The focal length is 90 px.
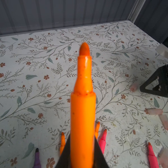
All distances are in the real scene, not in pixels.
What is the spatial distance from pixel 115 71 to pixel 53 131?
0.890 ft

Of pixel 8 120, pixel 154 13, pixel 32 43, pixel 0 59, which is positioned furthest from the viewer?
pixel 154 13

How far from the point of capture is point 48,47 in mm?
359

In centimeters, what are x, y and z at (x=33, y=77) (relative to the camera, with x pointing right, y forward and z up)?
(-15.1, 27.9, 1.8)

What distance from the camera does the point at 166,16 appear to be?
1.689 feet

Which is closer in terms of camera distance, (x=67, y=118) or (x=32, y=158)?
(x=32, y=158)

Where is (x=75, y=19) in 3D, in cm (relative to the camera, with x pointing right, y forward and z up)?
(-4.3, 49.2, 31.8)

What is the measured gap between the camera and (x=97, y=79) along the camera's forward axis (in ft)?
1.04

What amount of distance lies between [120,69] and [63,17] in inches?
14.19

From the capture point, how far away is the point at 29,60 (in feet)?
1.02

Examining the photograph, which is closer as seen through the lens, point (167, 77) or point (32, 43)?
point (167, 77)

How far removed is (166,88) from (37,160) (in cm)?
29.6

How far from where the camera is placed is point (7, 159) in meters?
0.17

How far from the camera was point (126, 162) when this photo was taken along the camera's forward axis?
0.680 feet

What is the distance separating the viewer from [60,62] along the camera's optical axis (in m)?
0.33

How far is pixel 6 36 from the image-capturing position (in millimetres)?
355

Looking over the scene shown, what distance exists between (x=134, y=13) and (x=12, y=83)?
0.79 m
